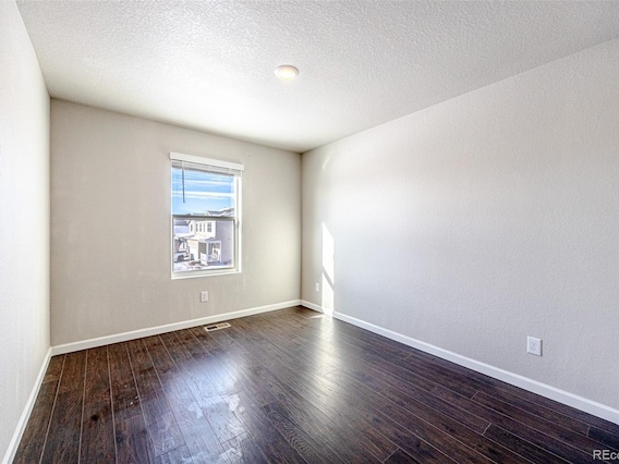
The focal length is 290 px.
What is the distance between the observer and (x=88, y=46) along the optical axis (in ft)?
6.67

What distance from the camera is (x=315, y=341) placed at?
3.18 m

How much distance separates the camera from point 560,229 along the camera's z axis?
2049mm

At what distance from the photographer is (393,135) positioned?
3246mm

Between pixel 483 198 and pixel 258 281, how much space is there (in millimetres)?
3042

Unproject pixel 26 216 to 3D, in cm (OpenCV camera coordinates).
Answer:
(-189, -10, 198)

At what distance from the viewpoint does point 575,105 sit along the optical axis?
6.48 feet

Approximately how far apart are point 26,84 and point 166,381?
2325mm

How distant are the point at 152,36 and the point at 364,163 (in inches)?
96.6

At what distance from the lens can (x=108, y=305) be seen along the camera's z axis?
10.3 feet

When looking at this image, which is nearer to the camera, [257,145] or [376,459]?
[376,459]

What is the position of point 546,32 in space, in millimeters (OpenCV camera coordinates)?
(1489, -1252, 1792)

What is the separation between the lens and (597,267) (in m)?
1.90

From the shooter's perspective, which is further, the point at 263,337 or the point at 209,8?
the point at 263,337

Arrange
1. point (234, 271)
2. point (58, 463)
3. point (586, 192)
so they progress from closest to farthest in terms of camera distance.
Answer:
point (58, 463) < point (586, 192) < point (234, 271)

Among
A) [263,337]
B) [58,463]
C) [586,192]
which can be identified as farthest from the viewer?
[263,337]

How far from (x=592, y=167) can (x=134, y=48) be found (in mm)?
3229

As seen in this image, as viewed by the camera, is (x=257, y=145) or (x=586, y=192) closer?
(x=586, y=192)

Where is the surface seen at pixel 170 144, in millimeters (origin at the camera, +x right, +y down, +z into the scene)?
(-1649, -1042, 3496)

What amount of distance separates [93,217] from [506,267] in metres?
3.92

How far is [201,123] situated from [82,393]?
2817 millimetres

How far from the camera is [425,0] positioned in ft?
5.23

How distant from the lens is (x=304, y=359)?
274 cm
